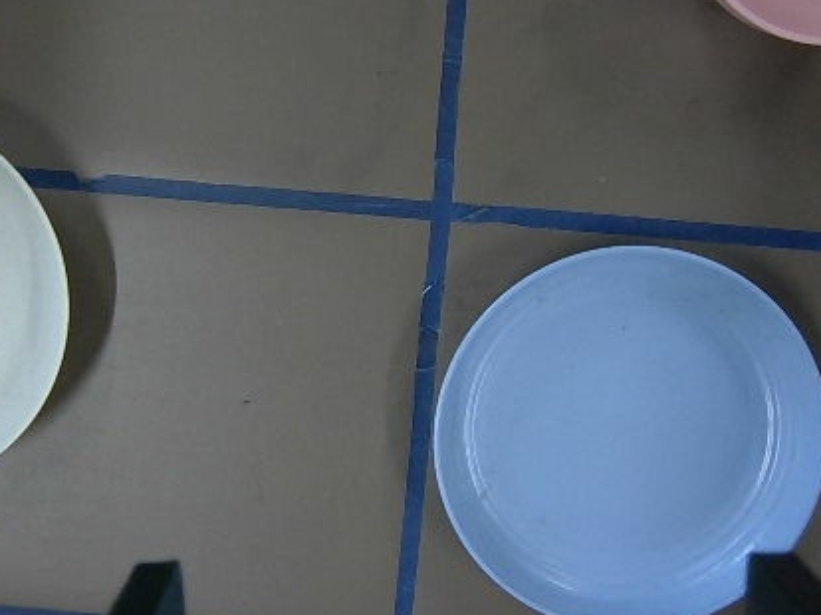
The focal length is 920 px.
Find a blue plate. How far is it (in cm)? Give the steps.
Position in the image: (631, 415)
Edge pixels: (485, 571), (773, 303)
Size in pixels = sqrt((773 - 485)^2 + (571 - 303)^2) = 393 px
Physical size: about 20.3 cm
Distance = focal length * physical size / size in pixels = 920 * 20.3 / 393 = 47.5 cm
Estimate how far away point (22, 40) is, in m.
0.474
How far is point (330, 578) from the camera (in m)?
0.500
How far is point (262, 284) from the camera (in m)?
0.485
